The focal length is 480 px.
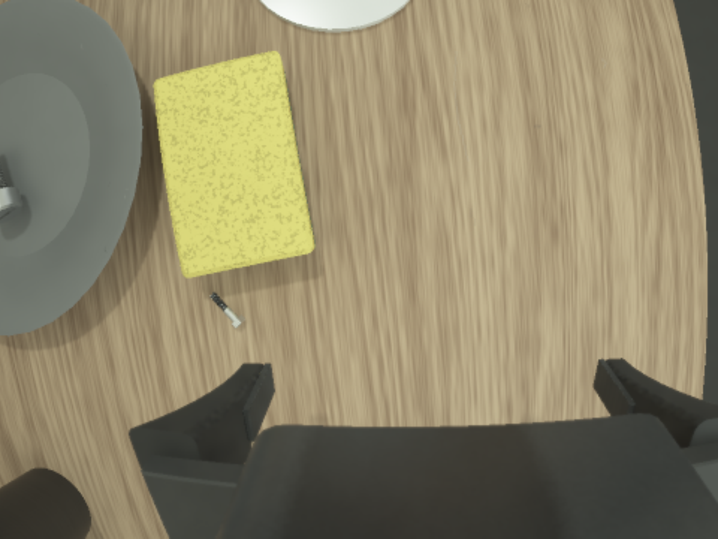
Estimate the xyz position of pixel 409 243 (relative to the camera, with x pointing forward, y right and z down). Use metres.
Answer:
(0.220, 0.023, -0.012)

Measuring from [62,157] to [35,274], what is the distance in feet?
0.193

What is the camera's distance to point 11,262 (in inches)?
8.06

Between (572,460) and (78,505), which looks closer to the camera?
(572,460)

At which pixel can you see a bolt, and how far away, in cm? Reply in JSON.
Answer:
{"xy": [228, 310], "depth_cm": 21.3}

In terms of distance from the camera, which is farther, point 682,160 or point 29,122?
point 682,160

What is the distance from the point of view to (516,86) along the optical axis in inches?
8.53

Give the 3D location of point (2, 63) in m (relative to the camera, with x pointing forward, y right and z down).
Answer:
(0.193, -0.194, -0.109)

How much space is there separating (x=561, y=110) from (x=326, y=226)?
0.132 m

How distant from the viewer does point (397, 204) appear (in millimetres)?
218

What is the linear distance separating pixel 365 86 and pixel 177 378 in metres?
0.166

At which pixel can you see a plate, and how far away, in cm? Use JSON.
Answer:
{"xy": [47, 148], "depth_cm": 20.3}

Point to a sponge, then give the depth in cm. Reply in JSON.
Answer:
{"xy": [232, 165], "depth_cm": 18.8}

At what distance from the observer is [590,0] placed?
215 mm

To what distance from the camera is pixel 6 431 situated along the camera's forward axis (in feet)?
0.710

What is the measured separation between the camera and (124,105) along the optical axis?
0.621ft

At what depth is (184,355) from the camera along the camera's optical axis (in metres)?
0.219

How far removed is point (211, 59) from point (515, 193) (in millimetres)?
160

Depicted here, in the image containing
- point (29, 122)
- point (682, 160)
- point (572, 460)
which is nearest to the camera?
point (572, 460)

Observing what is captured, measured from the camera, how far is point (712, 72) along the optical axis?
3.216ft
